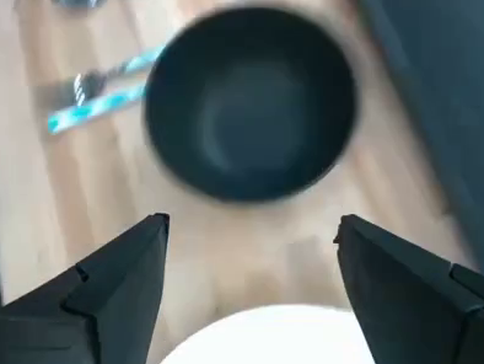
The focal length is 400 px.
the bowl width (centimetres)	14.8
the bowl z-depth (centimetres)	32.9
